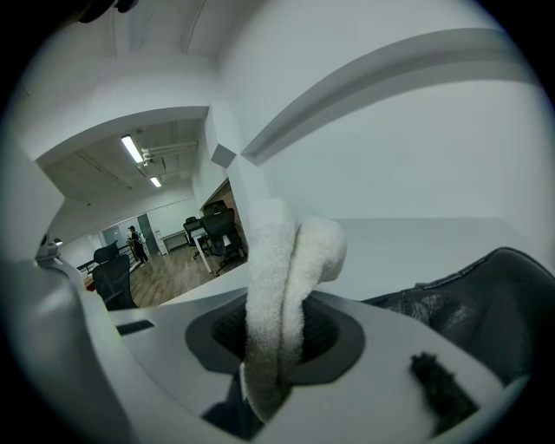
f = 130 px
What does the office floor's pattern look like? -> It has a wood-grain look.
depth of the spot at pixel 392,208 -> The depth is 53.5 centimeters.
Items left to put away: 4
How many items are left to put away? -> 4 items
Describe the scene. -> A fisheye view shows a fuzzy white object draped or standing upright in front of a dark round opening on a pale surface, with a wrinkled black item to the right. Behind it is a white-walled office with desks, dark chairs and ceiling lights. A person is standing in the distance.
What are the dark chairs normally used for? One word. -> Sitting
